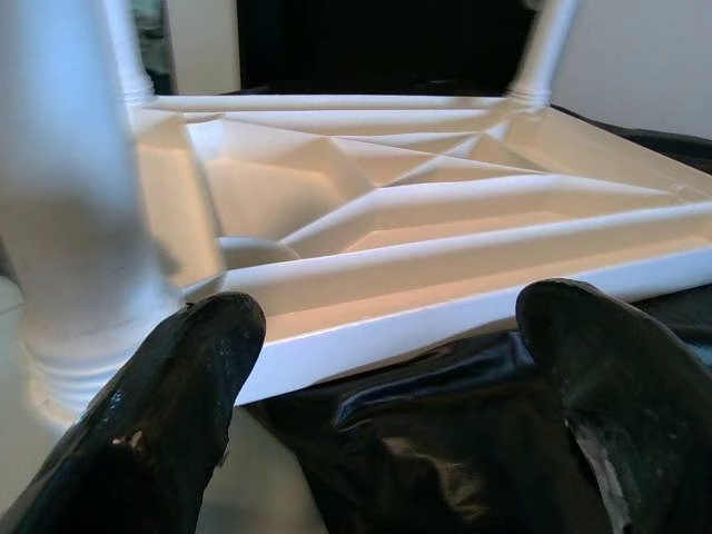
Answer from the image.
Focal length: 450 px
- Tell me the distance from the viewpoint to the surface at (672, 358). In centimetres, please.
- 6.5 centimetres
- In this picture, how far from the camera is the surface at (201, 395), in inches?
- 2.8 inches
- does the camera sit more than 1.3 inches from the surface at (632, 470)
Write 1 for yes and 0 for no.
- 1
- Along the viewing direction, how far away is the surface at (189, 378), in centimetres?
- 6.9 centimetres
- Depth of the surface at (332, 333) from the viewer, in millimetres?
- 179 millimetres
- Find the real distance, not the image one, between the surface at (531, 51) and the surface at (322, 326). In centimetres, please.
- 43.3 centimetres
